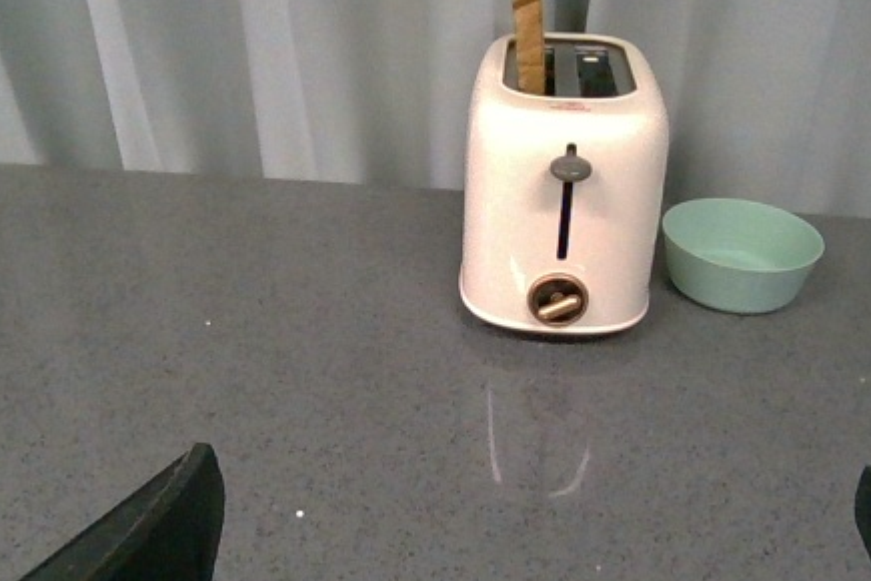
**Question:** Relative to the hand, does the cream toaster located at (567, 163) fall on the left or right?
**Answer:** Right for the cream toaster located at (567, 163).

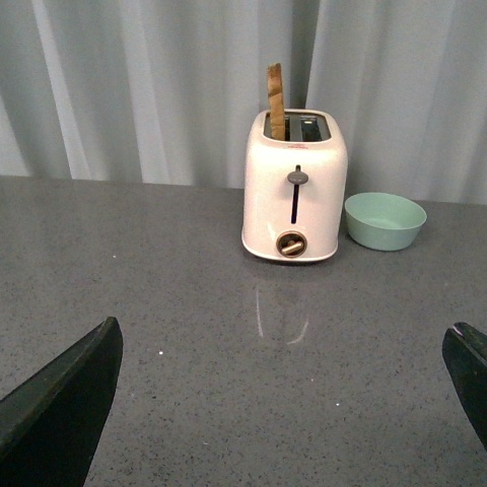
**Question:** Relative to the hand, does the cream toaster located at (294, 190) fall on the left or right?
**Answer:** Right for the cream toaster located at (294, 190).

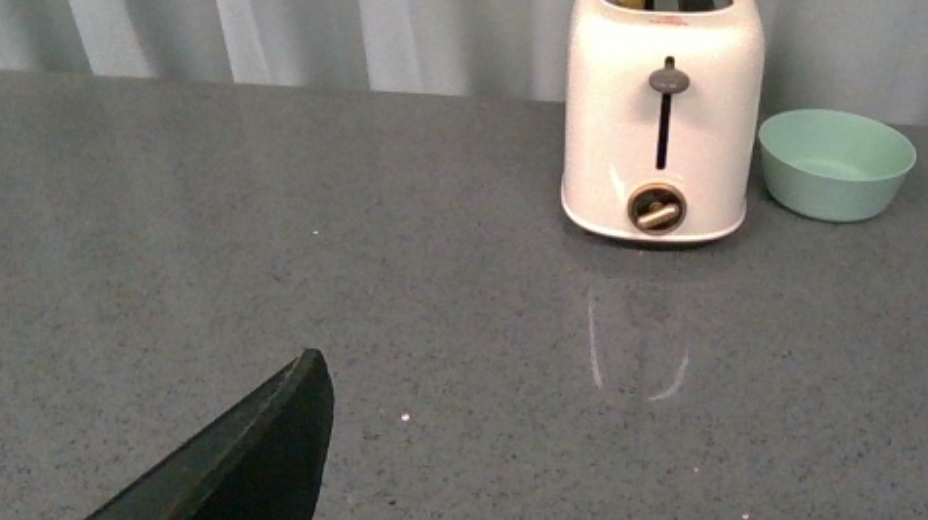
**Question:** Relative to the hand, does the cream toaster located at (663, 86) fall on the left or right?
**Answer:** Right for the cream toaster located at (663, 86).

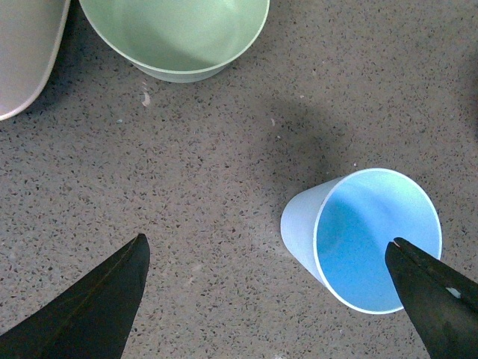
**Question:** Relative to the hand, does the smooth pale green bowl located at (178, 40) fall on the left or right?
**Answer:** Left for the smooth pale green bowl located at (178, 40).

